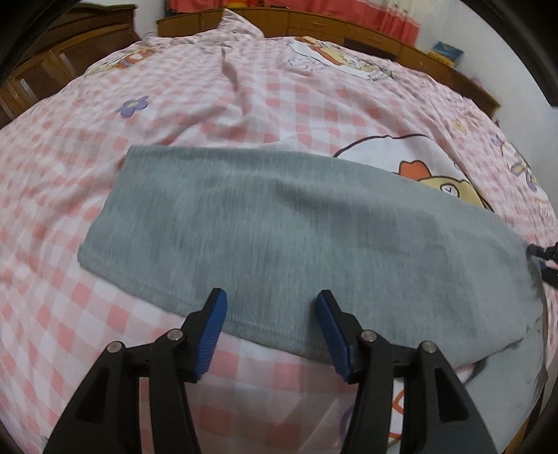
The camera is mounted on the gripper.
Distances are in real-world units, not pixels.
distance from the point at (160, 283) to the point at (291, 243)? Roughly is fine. 9cm.
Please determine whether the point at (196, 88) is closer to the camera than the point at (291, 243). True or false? False.
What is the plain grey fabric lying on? A pink and white checked sheet.
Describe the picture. A folded grey-green piece of fabric, possibly pants, lies on a pink checked sheet with cartoon prints, with black gripper fingers in the foreground.
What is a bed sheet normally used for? It covers a mattress so that people can sleep on it comfortably.
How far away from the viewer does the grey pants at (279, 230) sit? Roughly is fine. 15cm.
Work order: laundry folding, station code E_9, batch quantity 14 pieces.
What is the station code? The station code is E_9.
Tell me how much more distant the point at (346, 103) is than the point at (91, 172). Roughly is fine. 8cm.
